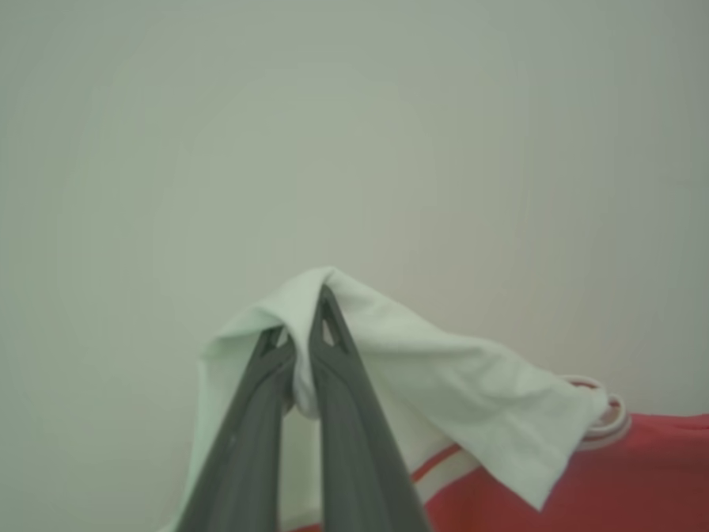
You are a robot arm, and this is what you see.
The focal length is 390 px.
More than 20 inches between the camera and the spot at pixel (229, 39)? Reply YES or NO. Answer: NO
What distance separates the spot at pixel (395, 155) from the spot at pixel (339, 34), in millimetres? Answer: 87 millimetres
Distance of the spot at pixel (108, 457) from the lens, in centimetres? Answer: 20.3 centimetres
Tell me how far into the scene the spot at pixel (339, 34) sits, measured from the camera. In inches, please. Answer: 10.3 inches
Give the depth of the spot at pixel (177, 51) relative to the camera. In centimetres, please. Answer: 23.1 centimetres
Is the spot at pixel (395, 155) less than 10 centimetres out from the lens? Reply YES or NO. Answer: NO
